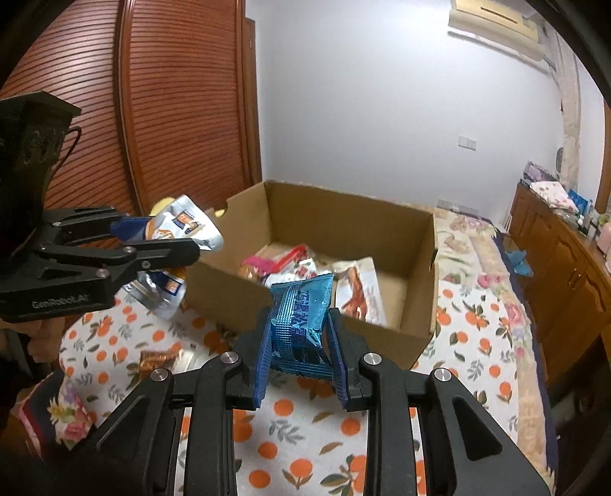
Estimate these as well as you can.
**Question:** How far is the surface at [223, 396] from the surface at [270, 385]?
**Answer:** The vector from the surface at [223, 396] to the surface at [270, 385] has a length of 20.3 centimeters.

**Question:** Please compute the straight-line distance between the surface at [182, 67] and the surface at [191, 150].
**Answer:** The 3D distance between the surface at [182, 67] and the surface at [191, 150] comes to 40.7 centimeters.

**Question:** depth of the surface at [182, 67]
**Answer:** The estimated depth of the surface at [182, 67] from the camera is 67.0 centimeters.

**Question:** Check: the surface at [397, 281] nearer than 60 centimeters to camera? (Y/N)
**Answer:** Y.

**Question:** State how much farther from the camera the surface at [388, 182] is than the surface at [191, 150].
**Answer:** The camera's distance to the surface at [388, 182] is greater than its distance to the surface at [191, 150] by 104.4 centimeters.

**Question:** Can you tell how far the surface at [223, 396] is from the camera?
**Answer:** The surface at [223, 396] has a depth from the camera of 6.0 centimeters.

**Question:** is the surface at [276, 211] more distant from the lens than the surface at [270, 385]
(Y/N)
**Answer:** Y.

**Question:** Please compute the straight-line distance between the surface at [276, 211] and the surface at [388, 182].
**Answer:** Measured in 3D, the distance from the surface at [276, 211] to the surface at [388, 182] is 181.7 centimeters.

